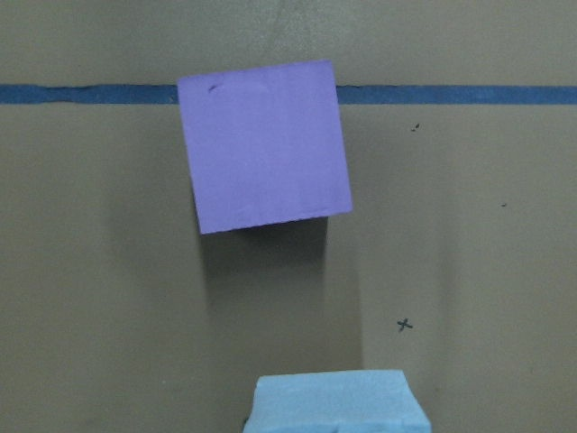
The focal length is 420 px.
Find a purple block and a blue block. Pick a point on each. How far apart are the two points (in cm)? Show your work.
Purple block: at (263, 135), depth ≈ 15.8 cm
Blue block: at (363, 400), depth ≈ 14.4 cm
Gap across the image ≈ 10.1 cm
Depth gap = 15.8 − 14.4 = 1.4 cm
Total distance = √(gap across the image² + depth gap²) = √(10.1² + 1.4²) = 10.2 cm
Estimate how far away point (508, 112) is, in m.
0.227
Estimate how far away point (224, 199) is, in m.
0.158
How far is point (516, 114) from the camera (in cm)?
22.8
